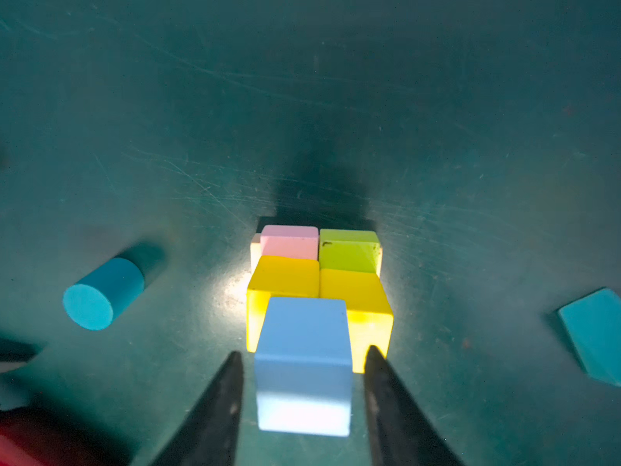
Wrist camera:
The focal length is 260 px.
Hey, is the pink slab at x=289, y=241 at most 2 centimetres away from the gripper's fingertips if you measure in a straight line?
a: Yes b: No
b
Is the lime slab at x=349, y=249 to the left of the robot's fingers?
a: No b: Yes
a
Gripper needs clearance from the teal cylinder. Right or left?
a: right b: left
a
